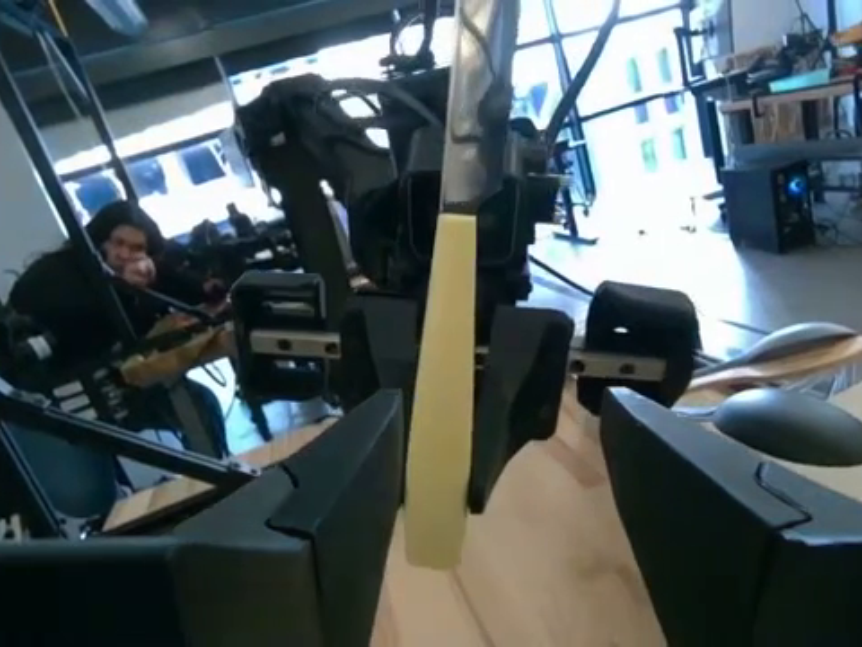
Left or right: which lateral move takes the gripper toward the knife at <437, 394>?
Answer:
Left
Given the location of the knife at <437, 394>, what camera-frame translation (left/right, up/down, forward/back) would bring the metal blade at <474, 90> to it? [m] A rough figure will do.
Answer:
0.01 metres to the left, 0.10 metres down, 0.05 metres back
